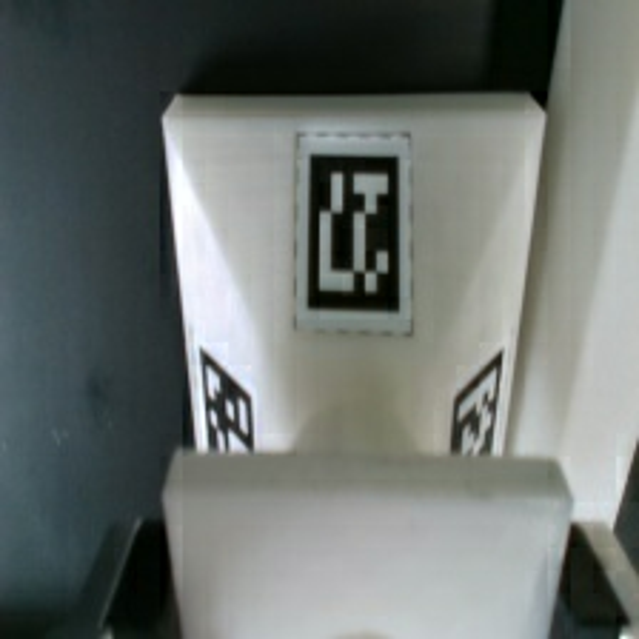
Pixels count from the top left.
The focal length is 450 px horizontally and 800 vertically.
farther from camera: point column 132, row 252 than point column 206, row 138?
yep
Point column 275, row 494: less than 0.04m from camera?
nope
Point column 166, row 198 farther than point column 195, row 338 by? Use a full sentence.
How much farther point column 166, row 198 is than point column 195, row 338 from the camera: 0.022m.
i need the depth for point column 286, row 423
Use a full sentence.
The distance from the camera to point column 286, row 423 is 0.091m.
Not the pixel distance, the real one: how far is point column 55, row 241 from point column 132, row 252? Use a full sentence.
From point column 55, row 241 to point column 132, row 252 it is 0.019m.
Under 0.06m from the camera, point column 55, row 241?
nope
